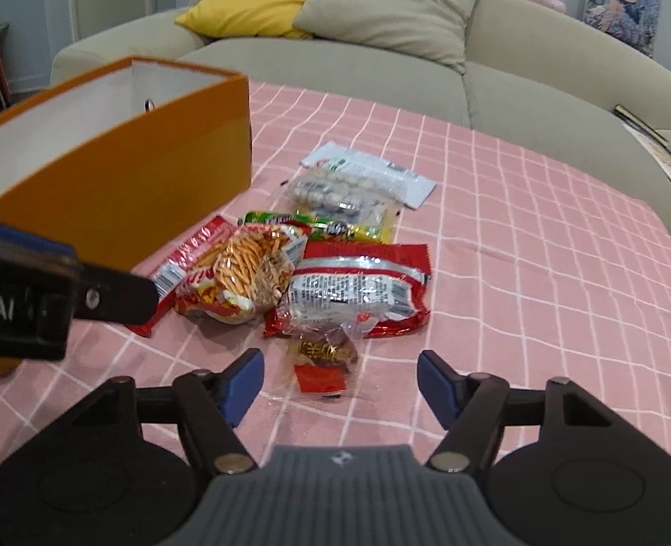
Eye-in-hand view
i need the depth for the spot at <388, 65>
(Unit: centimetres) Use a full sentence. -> The z-distance from the camera to the spot at <388, 65> is 69.8 centimeters.
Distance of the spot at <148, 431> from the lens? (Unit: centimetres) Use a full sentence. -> Looking through the camera, the spot at <148, 431> is about 17.0 centimeters away.
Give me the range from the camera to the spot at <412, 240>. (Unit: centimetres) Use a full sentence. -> The spot at <412, 240> has a depth from the camera of 31.6 centimeters.
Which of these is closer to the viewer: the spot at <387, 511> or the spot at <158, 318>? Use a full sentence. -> Of the spot at <387, 511> and the spot at <158, 318>, the shallower in depth is the spot at <387, 511>.
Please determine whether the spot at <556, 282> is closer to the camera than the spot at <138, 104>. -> Yes
